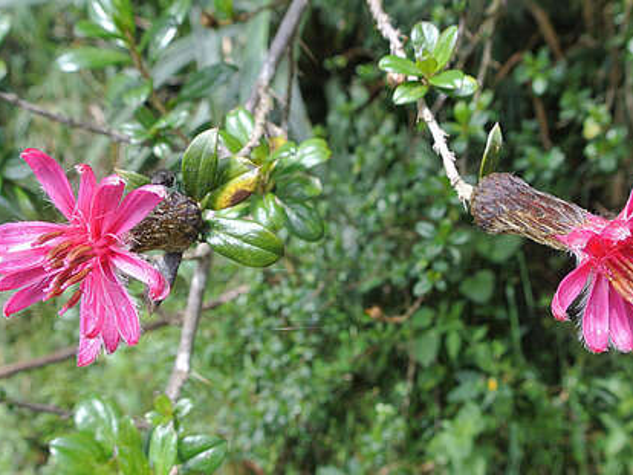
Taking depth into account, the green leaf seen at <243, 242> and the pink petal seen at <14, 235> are 0.05 m apart.
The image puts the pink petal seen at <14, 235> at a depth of 0.14 m.
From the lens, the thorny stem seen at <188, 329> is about 0.20 m away.
